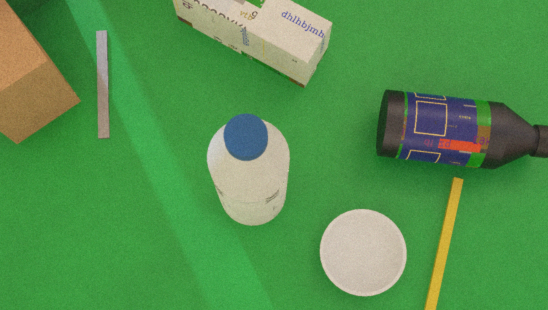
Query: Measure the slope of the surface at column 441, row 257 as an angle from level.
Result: 0°
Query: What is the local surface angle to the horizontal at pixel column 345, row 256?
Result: 0°
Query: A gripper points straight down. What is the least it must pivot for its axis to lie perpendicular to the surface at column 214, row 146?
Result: 65°
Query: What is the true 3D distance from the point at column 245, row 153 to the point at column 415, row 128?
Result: 205 mm
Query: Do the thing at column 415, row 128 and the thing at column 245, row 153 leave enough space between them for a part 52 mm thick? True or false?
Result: True
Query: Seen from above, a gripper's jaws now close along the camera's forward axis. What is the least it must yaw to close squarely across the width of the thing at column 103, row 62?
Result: 85°
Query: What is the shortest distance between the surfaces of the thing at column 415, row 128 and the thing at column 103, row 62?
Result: 255 mm
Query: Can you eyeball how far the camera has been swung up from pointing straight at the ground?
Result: 15°
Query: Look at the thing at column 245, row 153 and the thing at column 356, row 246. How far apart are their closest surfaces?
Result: 45 mm
